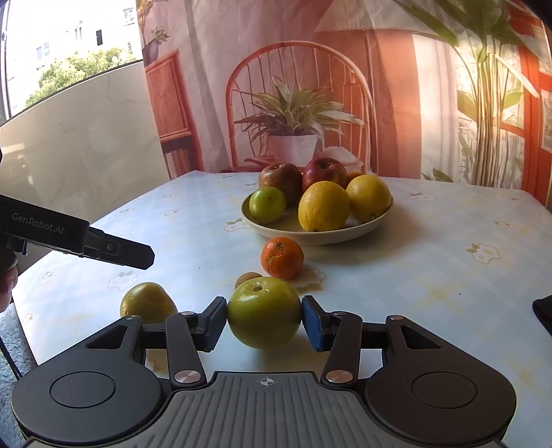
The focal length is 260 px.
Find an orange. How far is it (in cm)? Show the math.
Location: (282, 257)
Edge pixels: (261, 252), (303, 263)
Size in the image = sqrt((303 - 261)^2 + (263 - 252)^2) = 43 px
True size ≈ 3.8 cm
Distance = focal length * true size / size in the image = 260 * 3.8 / 43 = 23.0 cm
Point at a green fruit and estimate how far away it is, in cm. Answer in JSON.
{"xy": [146, 301], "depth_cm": 16.8}
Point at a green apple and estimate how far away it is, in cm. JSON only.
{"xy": [265, 305], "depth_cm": 12.5}
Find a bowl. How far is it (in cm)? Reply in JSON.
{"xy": [345, 234], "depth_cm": 24.1}
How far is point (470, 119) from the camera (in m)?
0.39
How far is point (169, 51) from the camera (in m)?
0.62
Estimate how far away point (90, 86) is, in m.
0.76
